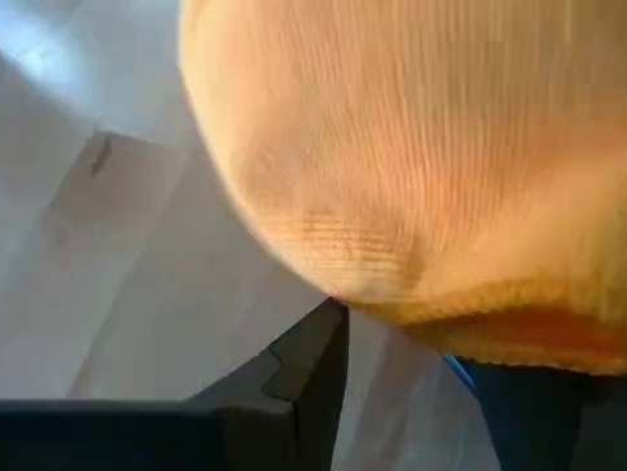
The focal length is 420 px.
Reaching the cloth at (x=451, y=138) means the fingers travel 0.4cm right, 4.7cm up and 2.5cm back.
